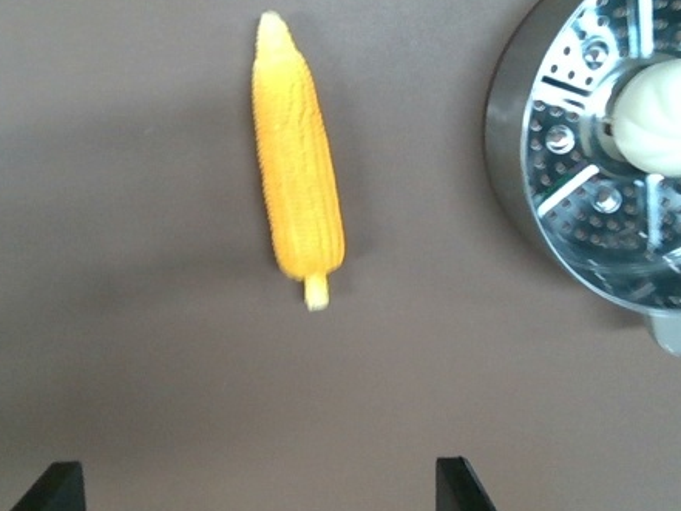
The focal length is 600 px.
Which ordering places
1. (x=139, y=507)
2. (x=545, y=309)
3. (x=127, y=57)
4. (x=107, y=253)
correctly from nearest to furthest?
1. (x=127, y=57)
2. (x=107, y=253)
3. (x=545, y=309)
4. (x=139, y=507)

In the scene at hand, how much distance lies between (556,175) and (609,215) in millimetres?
51

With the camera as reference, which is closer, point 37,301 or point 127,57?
point 127,57

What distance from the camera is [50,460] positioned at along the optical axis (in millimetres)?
505

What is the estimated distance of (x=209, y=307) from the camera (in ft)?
1.545

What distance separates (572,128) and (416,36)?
128 mm

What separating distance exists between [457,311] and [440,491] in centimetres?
34.4

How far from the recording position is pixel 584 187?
0.444 metres

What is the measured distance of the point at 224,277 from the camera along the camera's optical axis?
1.523 ft

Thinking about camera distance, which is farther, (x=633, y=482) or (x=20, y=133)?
(x=633, y=482)

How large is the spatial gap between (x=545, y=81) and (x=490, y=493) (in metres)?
0.352

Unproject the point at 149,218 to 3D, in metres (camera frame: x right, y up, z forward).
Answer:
(-0.146, 0.028, 0.446)

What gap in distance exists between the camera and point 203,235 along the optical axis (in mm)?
453

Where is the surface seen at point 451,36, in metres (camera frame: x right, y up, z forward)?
(0.077, 0.152, 0.418)

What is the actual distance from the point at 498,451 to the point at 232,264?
0.921ft

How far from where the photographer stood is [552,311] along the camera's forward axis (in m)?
0.488

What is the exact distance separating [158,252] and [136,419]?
151mm

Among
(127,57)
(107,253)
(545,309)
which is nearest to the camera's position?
(127,57)

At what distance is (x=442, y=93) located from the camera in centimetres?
43.0

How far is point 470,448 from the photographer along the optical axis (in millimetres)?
523

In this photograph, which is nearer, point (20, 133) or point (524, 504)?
point (20, 133)

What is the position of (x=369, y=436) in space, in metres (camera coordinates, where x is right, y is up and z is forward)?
(0.024, -0.154, 0.514)

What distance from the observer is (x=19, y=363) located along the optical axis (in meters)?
0.476
